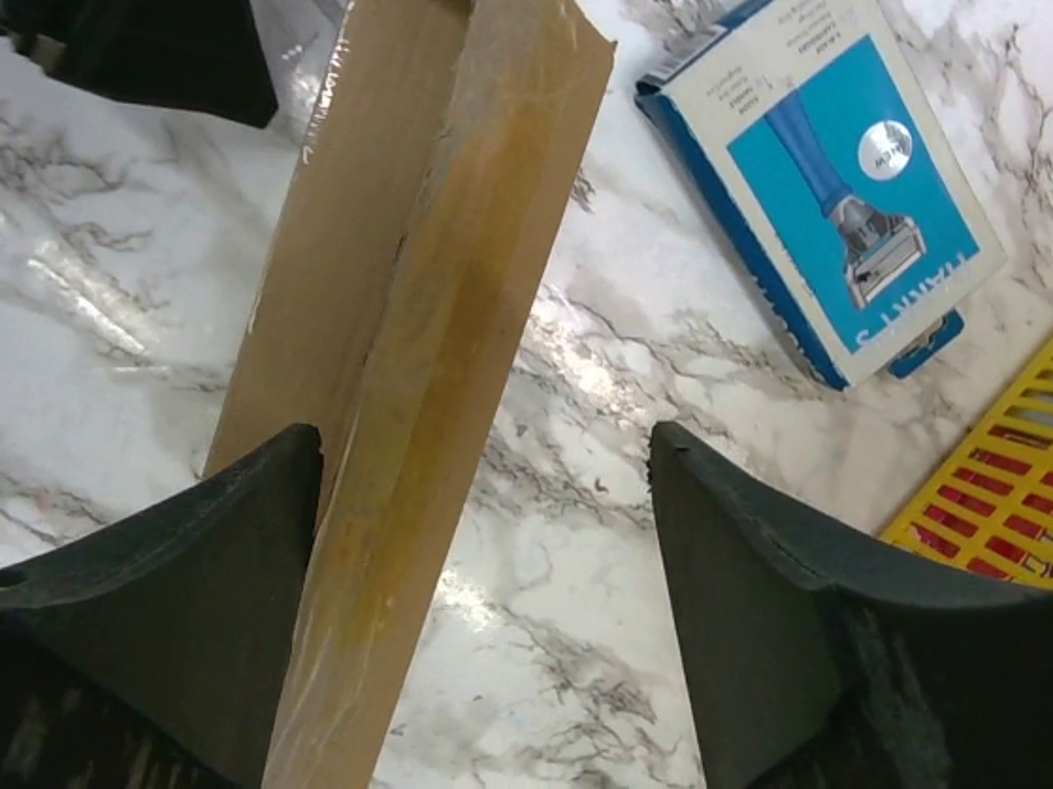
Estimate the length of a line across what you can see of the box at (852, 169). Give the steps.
True span: about 12.0 cm
Edge pixels: (736, 246), (933, 117)
Span in pixels = sqrt((933 - 736)^2 + (246 - 117)^2) = 235 px
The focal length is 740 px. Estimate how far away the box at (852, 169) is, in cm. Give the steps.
Depth = focal length * true span / span in pixels = 740 * 12.0 / 235 = 37.8 cm
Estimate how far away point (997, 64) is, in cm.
40.6
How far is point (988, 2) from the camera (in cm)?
39.8
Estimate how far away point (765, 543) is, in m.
0.089
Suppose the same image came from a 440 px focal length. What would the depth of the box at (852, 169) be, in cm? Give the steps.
Depth = focal length * true span / span in pixels = 440 * 12.0 / 235 = 22.5 cm
